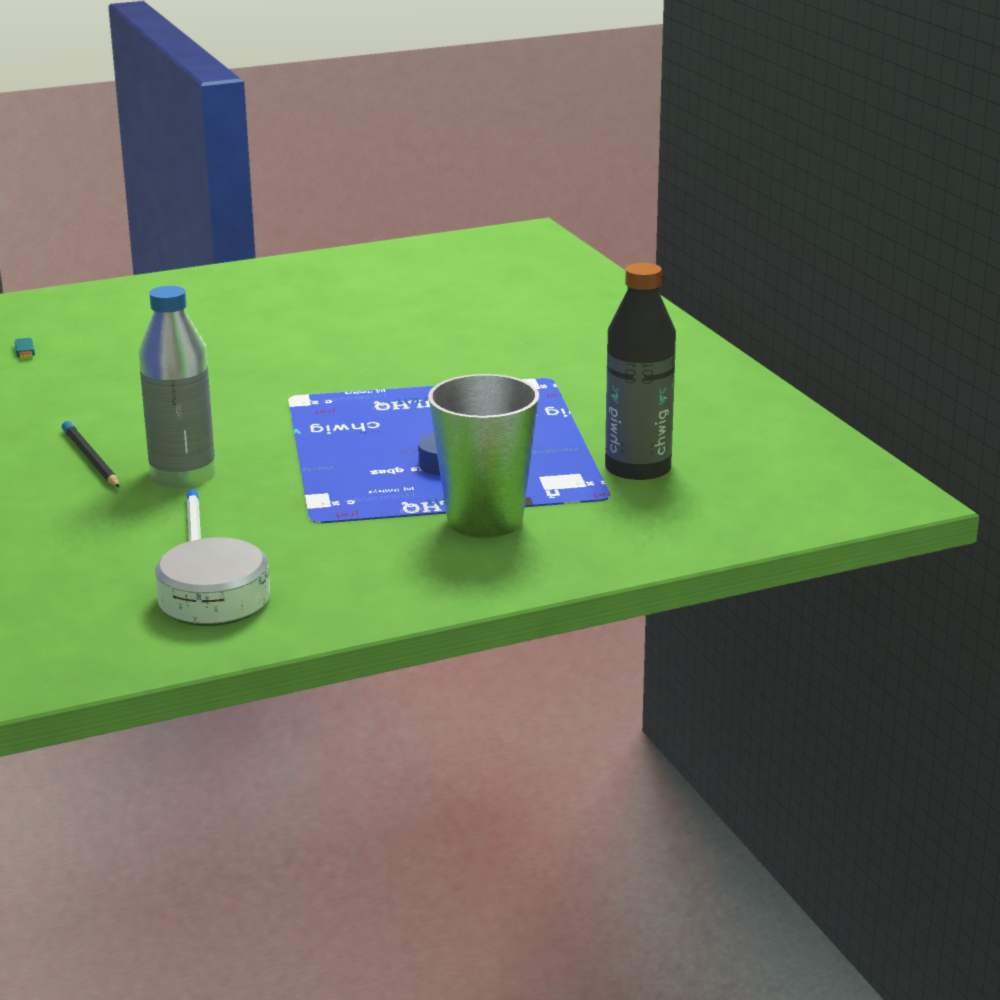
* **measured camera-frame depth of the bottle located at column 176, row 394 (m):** 1.6
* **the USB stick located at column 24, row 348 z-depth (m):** 2.0
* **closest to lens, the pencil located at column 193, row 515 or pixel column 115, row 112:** pencil located at column 193, row 515
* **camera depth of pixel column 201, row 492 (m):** 1.7
